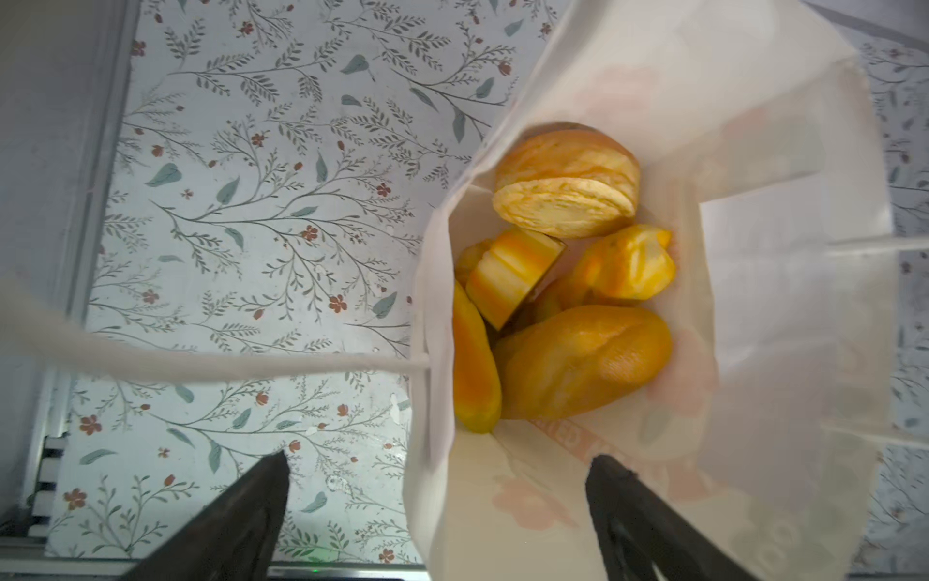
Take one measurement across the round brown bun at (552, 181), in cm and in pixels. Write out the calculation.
True span ≈ 8.4 cm
Edge pixels: (496, 177), (638, 188)
Span in the image = sqrt((638 - 496)^2 + (188 - 177)^2) = 142 px
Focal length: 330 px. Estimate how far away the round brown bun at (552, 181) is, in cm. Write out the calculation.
Depth = focal length * true span / span in the image = 330 * 8.4 / 142 = 19.5 cm
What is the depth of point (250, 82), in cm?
34.8
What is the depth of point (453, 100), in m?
0.38
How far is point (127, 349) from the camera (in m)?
0.32
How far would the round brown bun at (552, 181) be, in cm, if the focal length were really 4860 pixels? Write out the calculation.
Depth = focal length * true span / span in the image = 4860 * 8.4 / 142 = 287.5 cm
